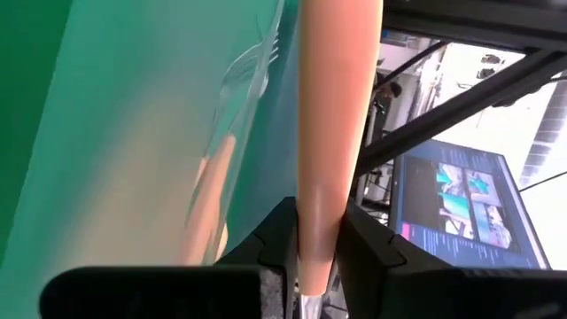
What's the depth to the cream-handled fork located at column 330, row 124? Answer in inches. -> 2.7
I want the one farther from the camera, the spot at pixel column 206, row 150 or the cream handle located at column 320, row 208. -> spot at pixel column 206, row 150
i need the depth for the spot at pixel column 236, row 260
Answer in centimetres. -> 6.1
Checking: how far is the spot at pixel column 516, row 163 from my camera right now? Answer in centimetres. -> 264.0
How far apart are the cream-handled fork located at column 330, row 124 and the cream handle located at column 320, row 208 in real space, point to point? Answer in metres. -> 0.027
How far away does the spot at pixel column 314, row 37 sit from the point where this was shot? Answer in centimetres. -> 6.2
